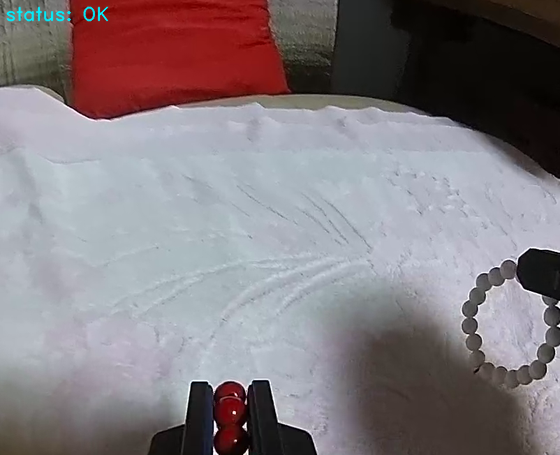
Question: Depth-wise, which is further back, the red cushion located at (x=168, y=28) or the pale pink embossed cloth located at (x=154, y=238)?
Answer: red cushion

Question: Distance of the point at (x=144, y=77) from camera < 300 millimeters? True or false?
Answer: False

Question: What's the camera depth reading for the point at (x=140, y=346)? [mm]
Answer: 247

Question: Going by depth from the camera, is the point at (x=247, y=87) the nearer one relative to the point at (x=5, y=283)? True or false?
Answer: False

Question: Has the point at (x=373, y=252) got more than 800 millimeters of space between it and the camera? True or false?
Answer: False

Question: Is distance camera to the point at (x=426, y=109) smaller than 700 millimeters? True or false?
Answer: False

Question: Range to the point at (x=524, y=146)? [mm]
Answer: 851

